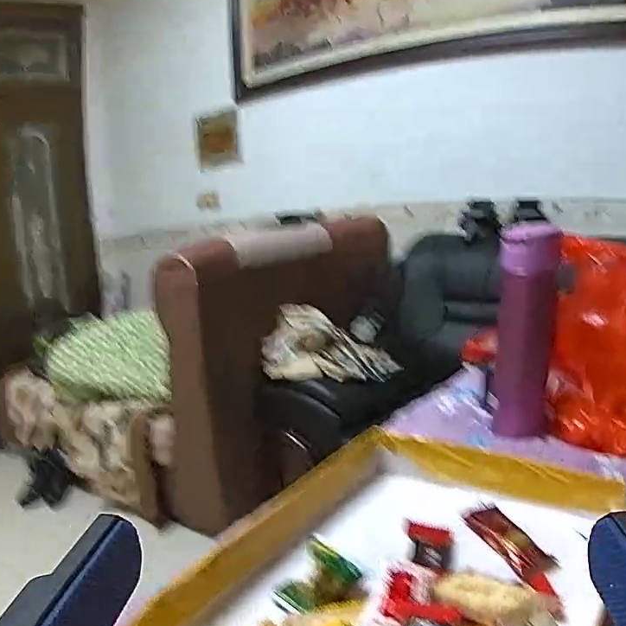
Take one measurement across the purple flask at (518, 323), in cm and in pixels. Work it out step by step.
True size ≈ 5.9 cm
Endpoints: (497, 322), (553, 327)
Size in the image = sqrt((553 - 497)^2 + (327 - 322)^2) = 56 px
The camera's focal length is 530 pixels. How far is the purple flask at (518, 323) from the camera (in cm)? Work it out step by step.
Depth = focal length * true size / size in the image = 530 * 5.9 / 56 = 55.8 cm
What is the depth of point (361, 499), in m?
0.443
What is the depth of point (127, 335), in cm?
188.4
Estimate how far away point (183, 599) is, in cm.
29.2
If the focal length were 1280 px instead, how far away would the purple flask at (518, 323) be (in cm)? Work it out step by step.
Depth = focal length * true size / size in the image = 1280 * 5.9 / 56 = 134.9 cm
